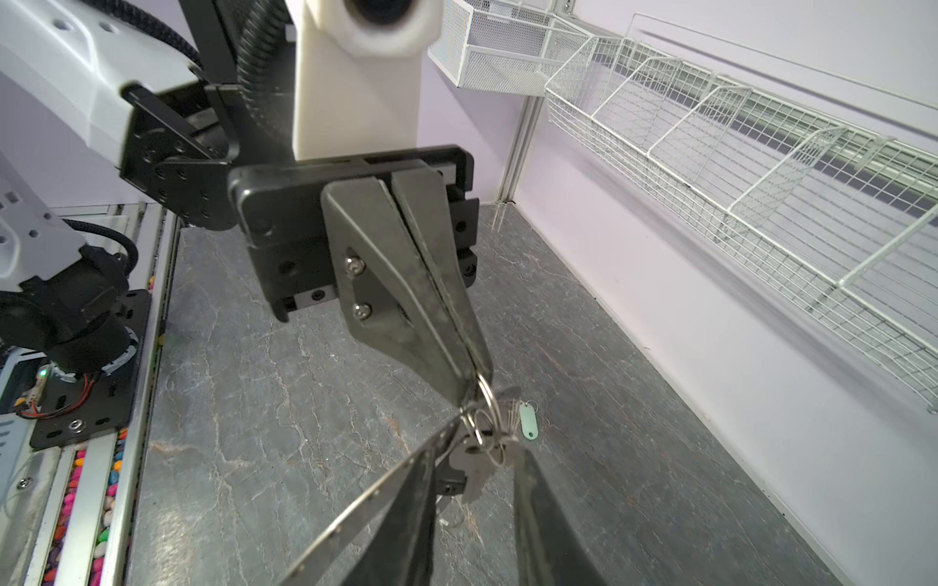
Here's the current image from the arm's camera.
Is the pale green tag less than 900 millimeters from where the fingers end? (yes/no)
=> Yes.
